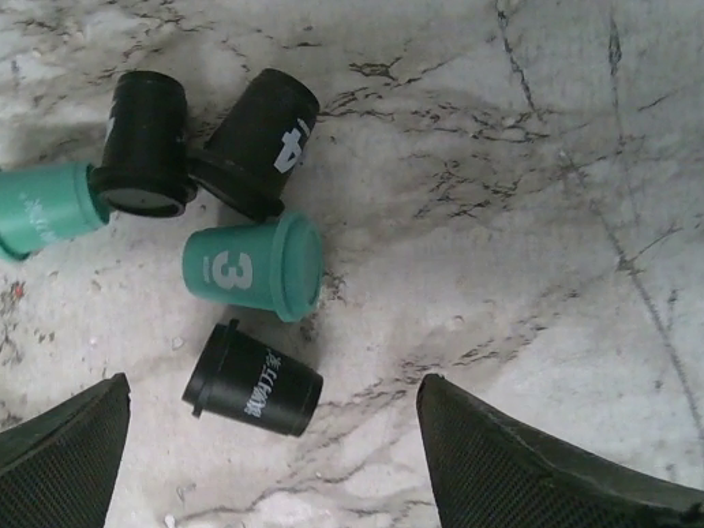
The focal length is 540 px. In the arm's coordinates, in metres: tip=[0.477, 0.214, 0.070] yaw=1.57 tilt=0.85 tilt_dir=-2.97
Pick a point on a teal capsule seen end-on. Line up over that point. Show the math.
Teal capsule seen end-on: at (258, 266)
Spot straight below the gripper: (282, 378)
Offset right in the image ~ -0.006 m
Offset up in the image ~ 0.036 m
Image right, in the arm's axes = (cos(yaw), sin(yaw)) = (cos(1.57), sin(1.57)) = (0.001, 1.000)
Image up, in the arm's axes = (-sin(yaw), cos(yaw)) = (-1.000, 0.001)
Move = offset right * image right + offset up * image up = -0.006 * (0.001, 1.000) + 0.036 * (-1.000, 0.001) = (-0.036, -0.006) m
Goal = tip + move = (0.477, 0.214) + (-0.036, -0.006) = (0.441, 0.208) m
Distance to move = sqrt((-0.036)**2 + (-0.006)**2) = 0.036 m
Lined up to begin with (within 0.02 m)? 0.036 >= 0.02, so no
